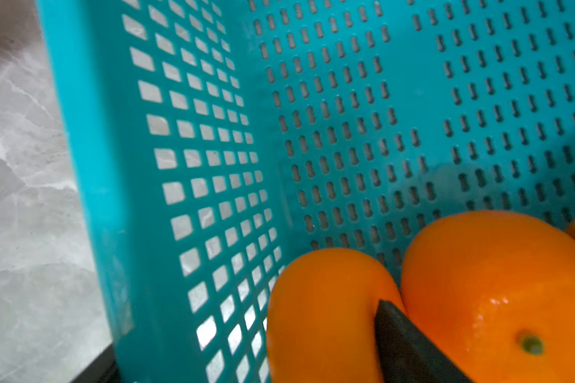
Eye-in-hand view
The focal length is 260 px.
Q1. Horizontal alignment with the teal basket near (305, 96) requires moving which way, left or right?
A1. Right.

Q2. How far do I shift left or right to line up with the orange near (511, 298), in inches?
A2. 3.1 inches to the right.

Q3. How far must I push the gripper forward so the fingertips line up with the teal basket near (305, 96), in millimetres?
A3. 99 millimetres.

